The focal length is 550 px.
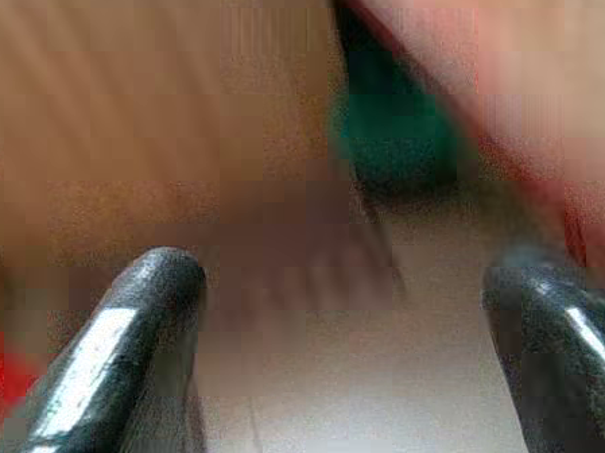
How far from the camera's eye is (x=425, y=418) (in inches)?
30.82

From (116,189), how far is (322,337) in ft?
1.623

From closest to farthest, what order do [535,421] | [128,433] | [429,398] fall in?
1. [128,433]
2. [535,421]
3. [429,398]

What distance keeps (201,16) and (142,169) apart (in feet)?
1.015

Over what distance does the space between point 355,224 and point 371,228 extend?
1.38 inches

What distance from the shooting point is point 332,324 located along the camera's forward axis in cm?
88.4

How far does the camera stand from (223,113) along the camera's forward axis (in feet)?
3.197

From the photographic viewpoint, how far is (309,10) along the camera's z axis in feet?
2.876

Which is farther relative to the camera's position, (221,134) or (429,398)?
(221,134)

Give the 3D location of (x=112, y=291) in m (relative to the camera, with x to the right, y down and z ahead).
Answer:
(-0.029, 0.010, 0.084)

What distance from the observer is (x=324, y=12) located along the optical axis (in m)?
0.881

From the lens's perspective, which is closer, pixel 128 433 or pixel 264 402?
pixel 128 433

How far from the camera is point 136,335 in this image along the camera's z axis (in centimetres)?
6.7

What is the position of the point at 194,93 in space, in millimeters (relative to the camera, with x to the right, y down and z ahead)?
(-183, -225, 940)

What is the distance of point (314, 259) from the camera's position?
38.58 inches

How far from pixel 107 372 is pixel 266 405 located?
0.816m

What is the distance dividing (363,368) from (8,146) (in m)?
0.707

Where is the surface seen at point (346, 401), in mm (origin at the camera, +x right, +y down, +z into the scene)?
(67, 262, 815)

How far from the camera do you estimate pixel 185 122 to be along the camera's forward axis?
3.194 feet

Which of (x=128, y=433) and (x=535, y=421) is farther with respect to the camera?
(x=535, y=421)

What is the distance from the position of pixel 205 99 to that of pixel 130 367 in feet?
3.051

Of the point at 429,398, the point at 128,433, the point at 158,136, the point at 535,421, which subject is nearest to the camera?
the point at 128,433

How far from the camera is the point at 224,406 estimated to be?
33.36 inches
